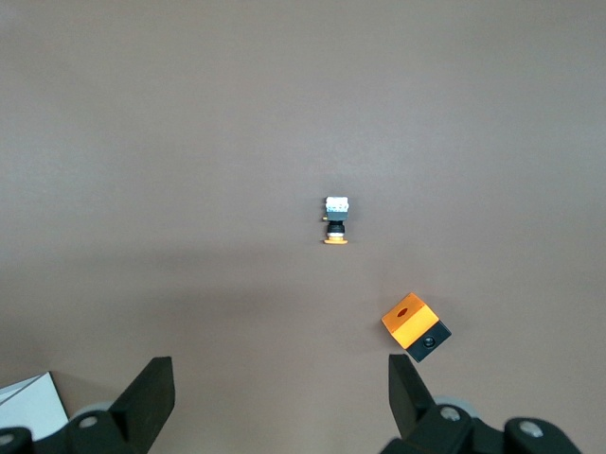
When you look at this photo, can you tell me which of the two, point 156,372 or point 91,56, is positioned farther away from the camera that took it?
Point 91,56
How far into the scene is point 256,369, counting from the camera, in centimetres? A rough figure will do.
About 64 centimeters
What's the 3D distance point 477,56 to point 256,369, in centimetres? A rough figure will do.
About 65 centimeters
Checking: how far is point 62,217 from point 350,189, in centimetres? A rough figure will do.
About 49 centimeters
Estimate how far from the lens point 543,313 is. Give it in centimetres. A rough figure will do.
About 64 centimeters
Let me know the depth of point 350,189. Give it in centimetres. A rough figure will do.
About 62 centimeters
